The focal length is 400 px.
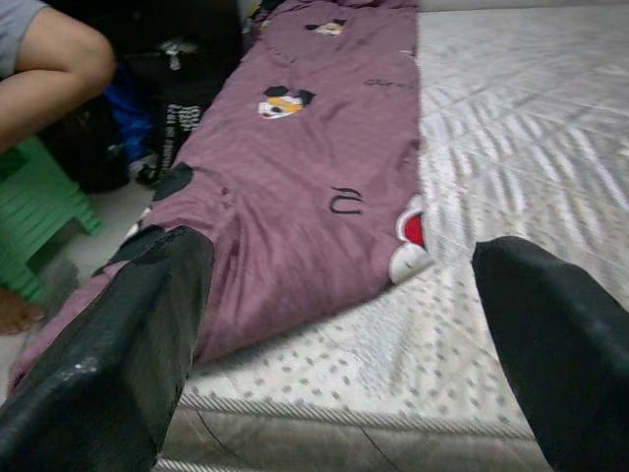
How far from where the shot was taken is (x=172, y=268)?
0.075 m

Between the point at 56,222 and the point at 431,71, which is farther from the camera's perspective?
the point at 56,222

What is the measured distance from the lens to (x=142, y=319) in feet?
0.204

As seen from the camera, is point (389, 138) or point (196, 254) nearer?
point (196, 254)

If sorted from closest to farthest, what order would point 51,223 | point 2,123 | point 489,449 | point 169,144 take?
point 489,449, point 2,123, point 51,223, point 169,144

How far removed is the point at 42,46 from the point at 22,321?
0.611m

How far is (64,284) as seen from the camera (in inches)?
40.27

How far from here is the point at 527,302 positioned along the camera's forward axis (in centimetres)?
7.8

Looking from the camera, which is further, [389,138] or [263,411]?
[389,138]

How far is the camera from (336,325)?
413 mm

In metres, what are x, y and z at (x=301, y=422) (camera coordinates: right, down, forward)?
(-0.014, 0.165, 0.345)

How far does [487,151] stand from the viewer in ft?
2.109

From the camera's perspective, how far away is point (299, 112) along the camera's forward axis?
753 mm

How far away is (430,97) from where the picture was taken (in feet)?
2.629

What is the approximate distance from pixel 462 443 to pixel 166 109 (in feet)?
3.674

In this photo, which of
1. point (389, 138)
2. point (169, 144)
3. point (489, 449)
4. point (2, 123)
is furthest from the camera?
point (169, 144)

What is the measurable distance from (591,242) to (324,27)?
0.920 meters

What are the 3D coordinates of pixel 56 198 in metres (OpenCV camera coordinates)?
(-0.677, -0.086, 1.033)

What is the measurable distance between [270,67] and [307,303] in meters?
0.704

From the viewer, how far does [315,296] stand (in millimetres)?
397

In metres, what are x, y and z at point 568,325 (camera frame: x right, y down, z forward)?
(0.041, 0.016, 0.066)

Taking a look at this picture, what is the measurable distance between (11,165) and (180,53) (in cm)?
52.3

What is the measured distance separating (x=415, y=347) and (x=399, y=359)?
2.1 centimetres
